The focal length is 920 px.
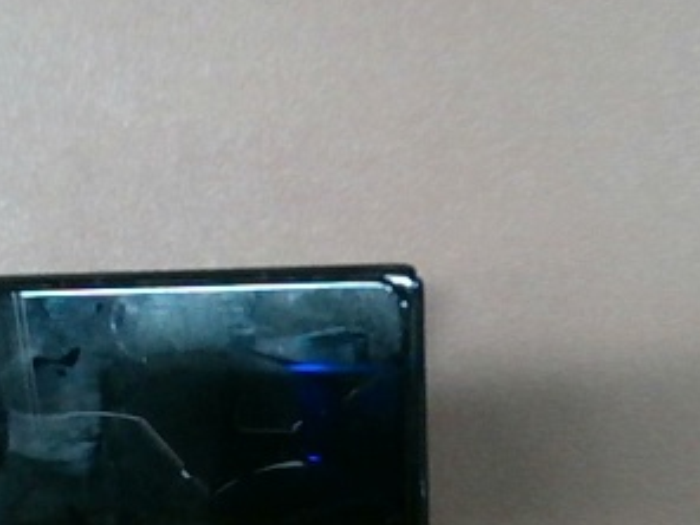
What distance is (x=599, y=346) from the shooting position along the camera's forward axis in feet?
0.523

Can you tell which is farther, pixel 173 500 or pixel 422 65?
pixel 422 65

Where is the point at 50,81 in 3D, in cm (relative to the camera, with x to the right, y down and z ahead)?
(-4.9, -2.9, 14.9)

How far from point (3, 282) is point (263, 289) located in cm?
3.7

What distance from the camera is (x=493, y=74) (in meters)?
0.159

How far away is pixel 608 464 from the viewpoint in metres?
0.159

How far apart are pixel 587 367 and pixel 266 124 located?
0.222 ft

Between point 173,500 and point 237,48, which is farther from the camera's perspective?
point 237,48

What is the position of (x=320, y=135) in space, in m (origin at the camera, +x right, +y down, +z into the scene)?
(-0.005, -0.020, 0.155)

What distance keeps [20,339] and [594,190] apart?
0.097m

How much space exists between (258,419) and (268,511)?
0.52 inches

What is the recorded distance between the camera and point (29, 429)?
0.413 feet

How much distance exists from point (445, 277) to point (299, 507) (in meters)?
0.049

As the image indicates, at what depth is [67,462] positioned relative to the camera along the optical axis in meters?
0.126

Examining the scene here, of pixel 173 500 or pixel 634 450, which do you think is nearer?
pixel 173 500

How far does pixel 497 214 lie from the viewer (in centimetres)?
15.8

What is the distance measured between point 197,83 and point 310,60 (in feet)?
0.062

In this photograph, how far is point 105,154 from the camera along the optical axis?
5.89 inches

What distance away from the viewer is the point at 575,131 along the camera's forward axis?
16.0cm

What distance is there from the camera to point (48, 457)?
126mm

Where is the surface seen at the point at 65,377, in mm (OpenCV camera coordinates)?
(-40, 16, 126)
